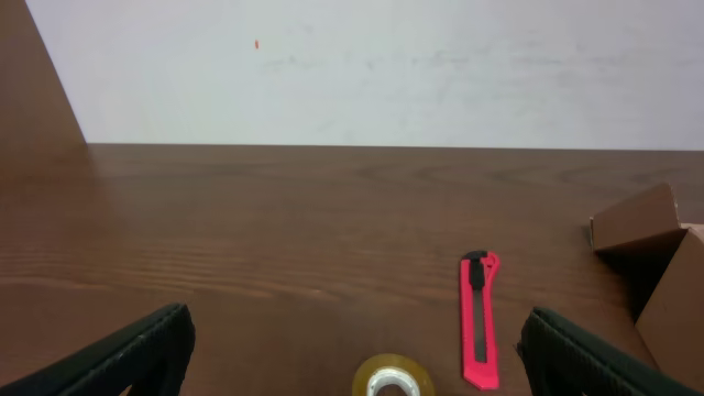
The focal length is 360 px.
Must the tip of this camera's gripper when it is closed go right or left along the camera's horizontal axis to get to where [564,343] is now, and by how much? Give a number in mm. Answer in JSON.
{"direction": "right", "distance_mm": 47}

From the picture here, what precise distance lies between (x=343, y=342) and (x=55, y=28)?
2.058 feet

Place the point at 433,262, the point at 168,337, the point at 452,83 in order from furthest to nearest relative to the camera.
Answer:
1. the point at 452,83
2. the point at 433,262
3. the point at 168,337

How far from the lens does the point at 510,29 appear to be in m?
0.487

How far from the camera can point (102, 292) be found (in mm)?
339

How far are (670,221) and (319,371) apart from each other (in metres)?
0.276

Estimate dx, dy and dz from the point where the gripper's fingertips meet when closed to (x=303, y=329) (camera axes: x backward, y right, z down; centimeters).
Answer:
(-20.2, -4.2, 7.5)

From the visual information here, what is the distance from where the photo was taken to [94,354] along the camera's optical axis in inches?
2.59

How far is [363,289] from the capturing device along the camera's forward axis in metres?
0.334

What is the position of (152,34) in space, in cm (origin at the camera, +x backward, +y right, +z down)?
(-52.4, -29.9, -24.4)

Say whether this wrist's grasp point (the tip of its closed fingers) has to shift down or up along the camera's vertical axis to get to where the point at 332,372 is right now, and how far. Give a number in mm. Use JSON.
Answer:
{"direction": "down", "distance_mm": 95}

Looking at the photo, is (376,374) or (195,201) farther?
(195,201)

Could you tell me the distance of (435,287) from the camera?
0.334m

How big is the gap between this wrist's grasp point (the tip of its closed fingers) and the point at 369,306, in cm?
23.0

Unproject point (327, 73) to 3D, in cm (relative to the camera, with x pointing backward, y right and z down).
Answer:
(-53.7, -4.1, -18.9)

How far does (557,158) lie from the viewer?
557mm

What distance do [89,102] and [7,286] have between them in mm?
364

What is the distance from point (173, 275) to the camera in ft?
1.168

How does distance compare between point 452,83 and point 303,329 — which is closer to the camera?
point 303,329

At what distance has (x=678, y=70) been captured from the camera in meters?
0.503

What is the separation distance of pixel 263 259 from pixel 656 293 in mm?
341

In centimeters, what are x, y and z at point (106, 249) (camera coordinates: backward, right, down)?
(-39.5, -27.7, 5.6)

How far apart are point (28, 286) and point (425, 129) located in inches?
20.86

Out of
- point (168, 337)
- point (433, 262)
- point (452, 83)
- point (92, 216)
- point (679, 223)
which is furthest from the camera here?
point (452, 83)

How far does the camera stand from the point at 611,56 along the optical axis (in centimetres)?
49.9

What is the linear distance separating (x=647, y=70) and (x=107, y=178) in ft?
2.659

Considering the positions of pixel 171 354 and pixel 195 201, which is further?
pixel 195 201
